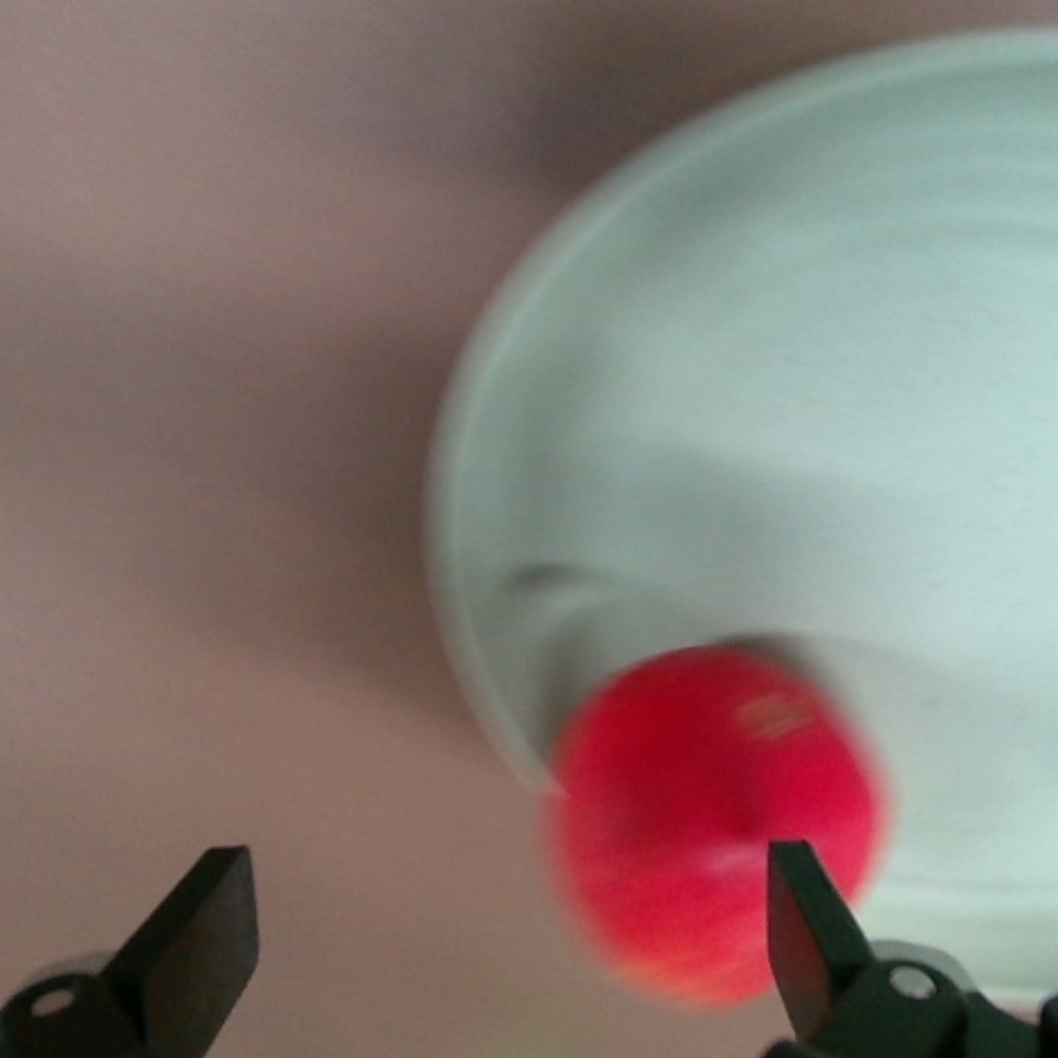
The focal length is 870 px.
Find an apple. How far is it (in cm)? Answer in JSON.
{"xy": [710, 812], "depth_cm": 18.1}
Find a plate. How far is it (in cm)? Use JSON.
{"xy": [1014, 452], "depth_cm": 18.2}
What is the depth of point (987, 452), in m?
0.184
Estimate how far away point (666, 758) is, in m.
0.188
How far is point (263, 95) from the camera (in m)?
0.206
